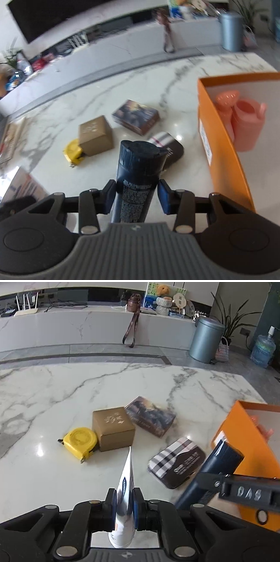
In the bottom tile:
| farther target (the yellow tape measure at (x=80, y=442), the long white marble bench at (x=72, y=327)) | long white marble bench |
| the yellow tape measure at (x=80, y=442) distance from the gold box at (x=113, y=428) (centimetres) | 5.9 |
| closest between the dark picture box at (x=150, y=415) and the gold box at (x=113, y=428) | gold box |
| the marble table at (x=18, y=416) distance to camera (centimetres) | 36.4 |
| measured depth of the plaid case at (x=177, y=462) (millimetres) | 317 |
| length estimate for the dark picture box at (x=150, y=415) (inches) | 3.6 |
